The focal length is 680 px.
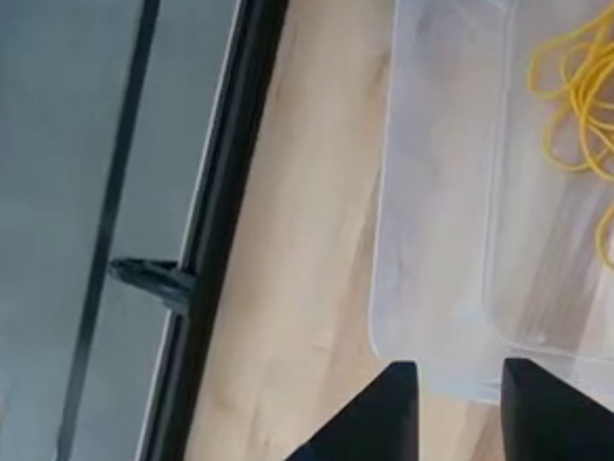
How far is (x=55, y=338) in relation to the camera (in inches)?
85.96

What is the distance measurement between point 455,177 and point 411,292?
62 millimetres

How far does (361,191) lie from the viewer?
0.37 metres

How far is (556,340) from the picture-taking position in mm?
290

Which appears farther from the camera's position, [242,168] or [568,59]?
[242,168]

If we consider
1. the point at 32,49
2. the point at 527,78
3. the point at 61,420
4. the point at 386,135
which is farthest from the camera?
the point at 32,49

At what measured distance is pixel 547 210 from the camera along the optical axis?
29.8 cm

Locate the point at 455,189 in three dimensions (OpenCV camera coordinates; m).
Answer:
(0.074, -0.020, 0.331)

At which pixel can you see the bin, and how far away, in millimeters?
(583, 162), 289 millimeters

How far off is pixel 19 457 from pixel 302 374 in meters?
2.18

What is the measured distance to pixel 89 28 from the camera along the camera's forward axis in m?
2.18

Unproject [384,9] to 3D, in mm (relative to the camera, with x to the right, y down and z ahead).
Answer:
(43, -119, 370)

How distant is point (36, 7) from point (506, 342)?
2.41 m

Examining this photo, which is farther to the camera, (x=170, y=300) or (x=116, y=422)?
(x=116, y=422)

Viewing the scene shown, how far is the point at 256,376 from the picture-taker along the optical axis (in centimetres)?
41.0

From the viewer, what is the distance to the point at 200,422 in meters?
0.44

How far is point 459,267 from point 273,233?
0.417ft

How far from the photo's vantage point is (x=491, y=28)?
12.80 inches
